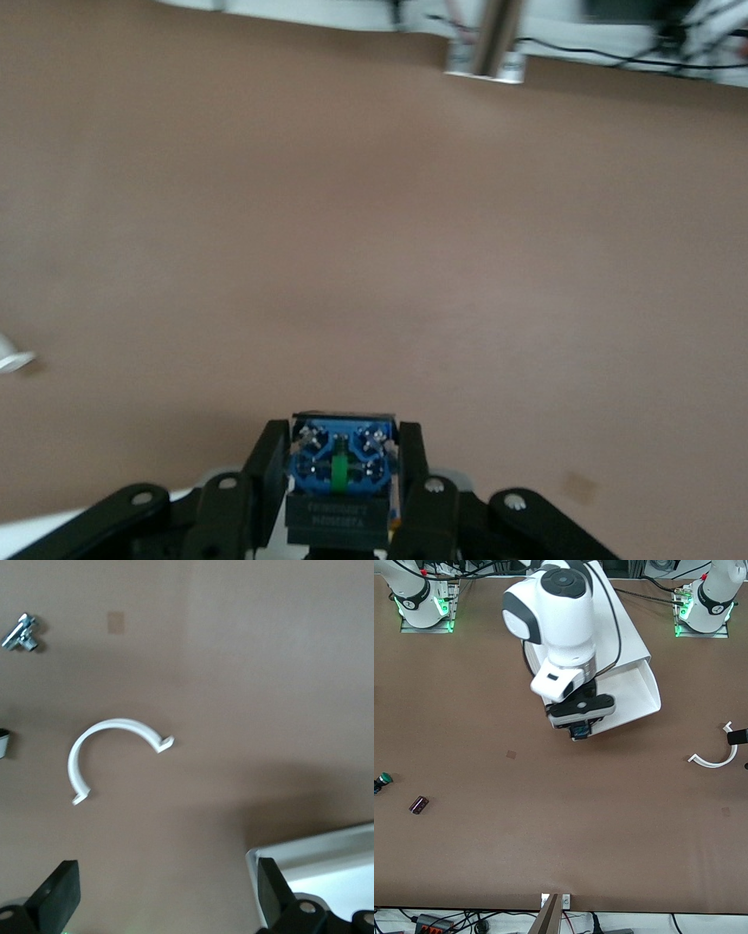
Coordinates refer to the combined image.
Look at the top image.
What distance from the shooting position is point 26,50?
566 mm

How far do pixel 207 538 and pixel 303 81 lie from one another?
20.95 inches

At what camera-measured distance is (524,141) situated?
507mm

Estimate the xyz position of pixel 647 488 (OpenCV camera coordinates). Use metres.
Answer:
(0.261, 0.199, 0.430)

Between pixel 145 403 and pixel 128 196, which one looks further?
pixel 128 196

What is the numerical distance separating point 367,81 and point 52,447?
522 millimetres

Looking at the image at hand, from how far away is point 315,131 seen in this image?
523 millimetres

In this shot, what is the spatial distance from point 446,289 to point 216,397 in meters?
0.26

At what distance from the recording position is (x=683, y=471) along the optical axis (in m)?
0.43

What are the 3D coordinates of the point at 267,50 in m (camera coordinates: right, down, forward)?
(-0.127, -0.277, 0.548)

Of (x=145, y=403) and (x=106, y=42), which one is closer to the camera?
(x=145, y=403)

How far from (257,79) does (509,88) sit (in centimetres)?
29.5

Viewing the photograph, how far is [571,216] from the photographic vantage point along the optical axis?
487mm

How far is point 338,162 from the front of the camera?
514mm

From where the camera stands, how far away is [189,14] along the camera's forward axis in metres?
0.56

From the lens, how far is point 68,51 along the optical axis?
1.845ft

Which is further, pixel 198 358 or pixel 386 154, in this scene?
pixel 386 154
